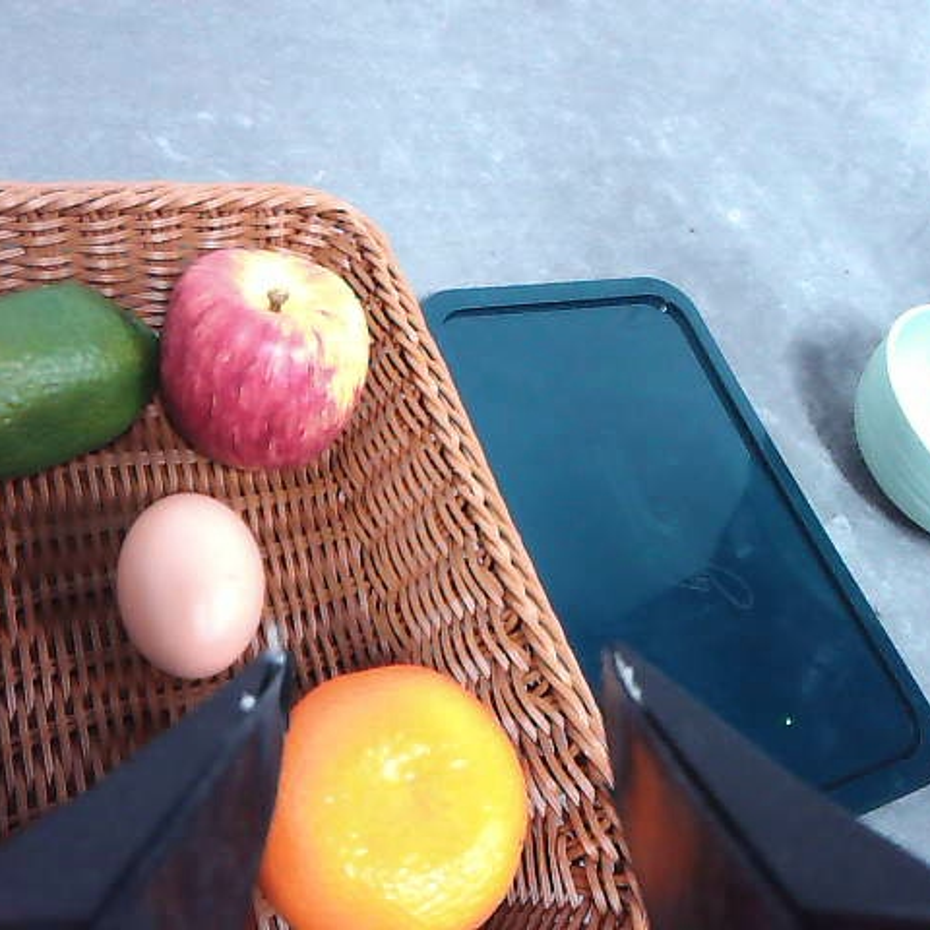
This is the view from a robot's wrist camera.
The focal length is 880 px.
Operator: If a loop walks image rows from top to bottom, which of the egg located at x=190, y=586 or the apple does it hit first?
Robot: the apple
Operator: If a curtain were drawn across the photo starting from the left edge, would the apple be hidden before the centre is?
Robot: yes
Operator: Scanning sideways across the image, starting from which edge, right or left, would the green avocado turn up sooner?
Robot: left
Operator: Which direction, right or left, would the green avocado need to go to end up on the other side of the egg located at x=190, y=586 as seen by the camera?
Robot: right
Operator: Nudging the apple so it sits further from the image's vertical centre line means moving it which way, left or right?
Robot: left
